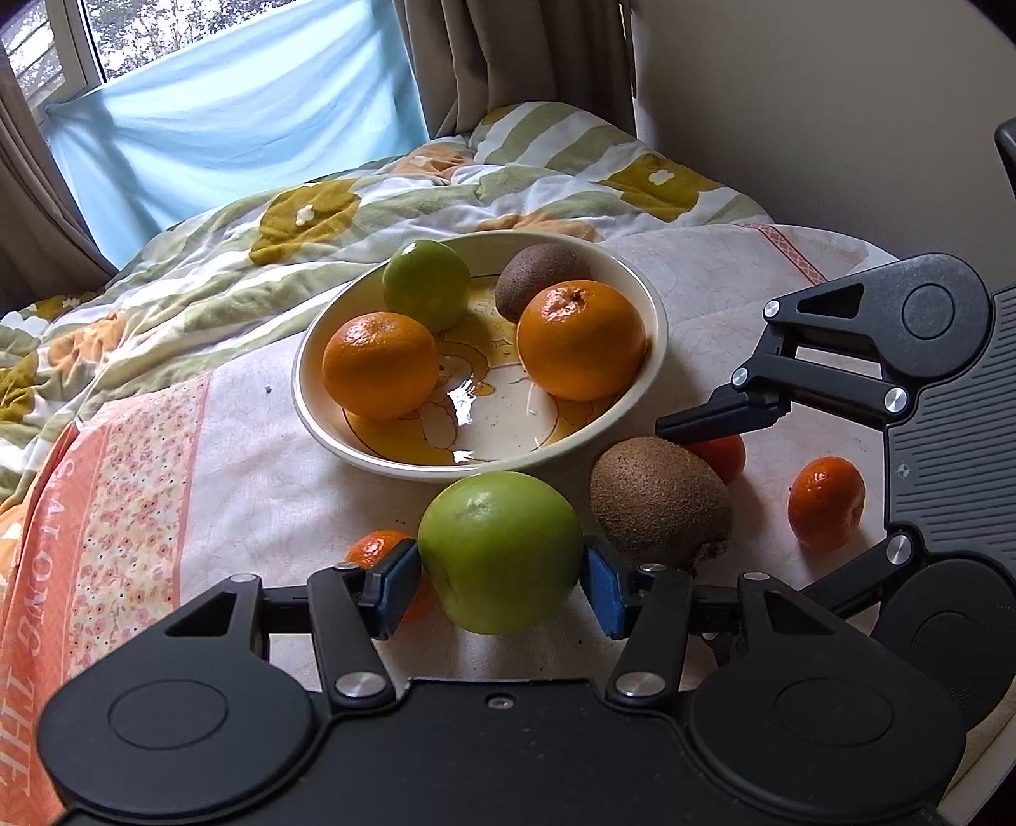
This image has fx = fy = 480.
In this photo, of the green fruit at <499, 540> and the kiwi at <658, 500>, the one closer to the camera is the green fruit.
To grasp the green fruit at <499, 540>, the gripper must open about 1.9 inches.
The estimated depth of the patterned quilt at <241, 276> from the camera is 30.8 inches.
